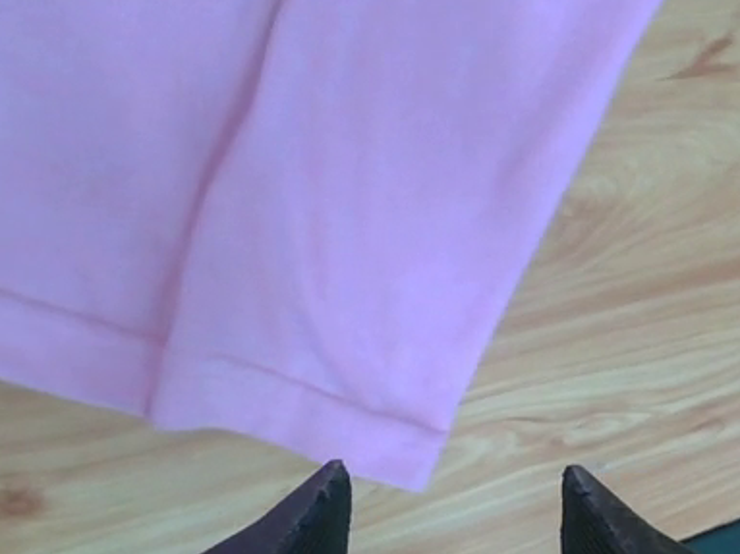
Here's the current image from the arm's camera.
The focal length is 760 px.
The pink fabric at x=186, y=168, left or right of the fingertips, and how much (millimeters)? 75 millimeters to the left
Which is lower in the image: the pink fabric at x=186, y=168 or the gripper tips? the gripper tips
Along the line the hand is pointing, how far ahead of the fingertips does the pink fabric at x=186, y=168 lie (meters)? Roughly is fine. 0.10 meters
